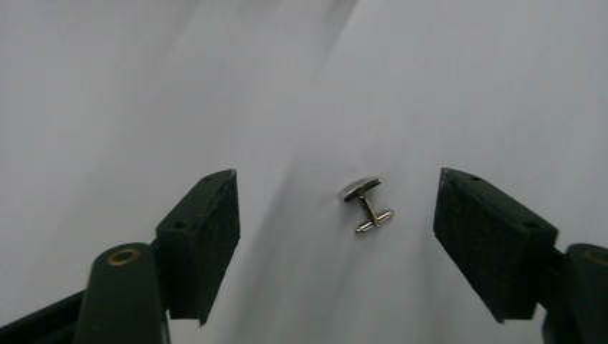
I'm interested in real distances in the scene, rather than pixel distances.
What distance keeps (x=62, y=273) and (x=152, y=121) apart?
8.1 cm

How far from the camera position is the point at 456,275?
127 mm

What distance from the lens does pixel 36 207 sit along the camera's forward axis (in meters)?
0.15

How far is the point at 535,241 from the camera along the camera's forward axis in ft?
0.22

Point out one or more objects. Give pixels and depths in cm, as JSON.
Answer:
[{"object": "white table sheet", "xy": [465, 86], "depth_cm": 14.1}]

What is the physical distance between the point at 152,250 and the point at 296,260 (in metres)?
0.08

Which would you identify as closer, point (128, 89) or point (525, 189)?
point (525, 189)

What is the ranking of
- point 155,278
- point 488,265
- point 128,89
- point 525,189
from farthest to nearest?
point 128,89
point 525,189
point 488,265
point 155,278

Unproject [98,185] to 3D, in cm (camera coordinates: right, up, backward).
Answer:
(-9.8, -0.6, -14.8)

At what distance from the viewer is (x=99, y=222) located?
0.14m

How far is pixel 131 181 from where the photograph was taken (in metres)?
0.15

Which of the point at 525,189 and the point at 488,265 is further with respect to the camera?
the point at 525,189

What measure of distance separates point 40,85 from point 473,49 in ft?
0.71

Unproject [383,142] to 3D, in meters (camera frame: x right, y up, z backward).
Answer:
(0.035, 0.013, -0.140)

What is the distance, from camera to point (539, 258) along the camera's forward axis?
0.07m

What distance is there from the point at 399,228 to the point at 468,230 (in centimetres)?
4.8

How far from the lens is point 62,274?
0.14m

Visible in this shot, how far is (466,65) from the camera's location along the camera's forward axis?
14.3 cm
